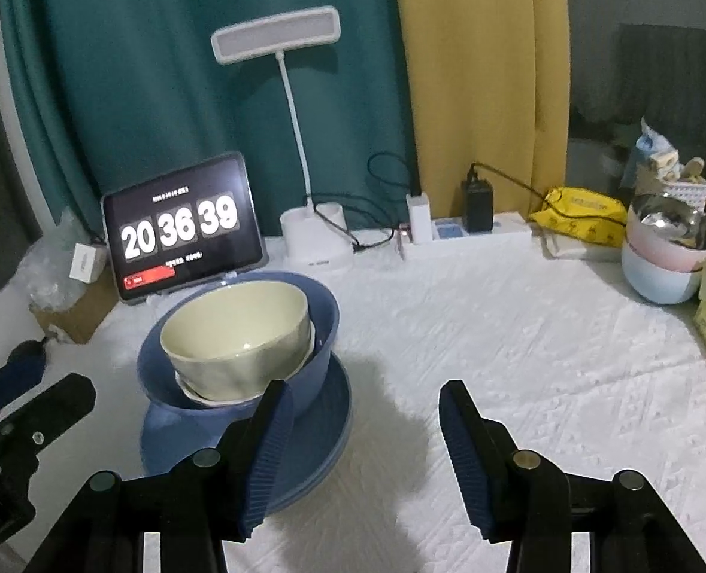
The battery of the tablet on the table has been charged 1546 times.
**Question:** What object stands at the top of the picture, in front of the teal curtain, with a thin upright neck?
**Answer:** A white desk lamp

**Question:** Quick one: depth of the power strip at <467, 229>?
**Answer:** 0.490 m

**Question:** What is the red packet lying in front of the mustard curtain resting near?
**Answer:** The packet is yellow, not red.

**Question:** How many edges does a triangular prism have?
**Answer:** A triangular prism has nine edges.

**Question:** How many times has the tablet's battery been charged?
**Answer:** It has been charged 1546 times.

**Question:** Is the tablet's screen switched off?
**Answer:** No, the screen is on and showing a clock.

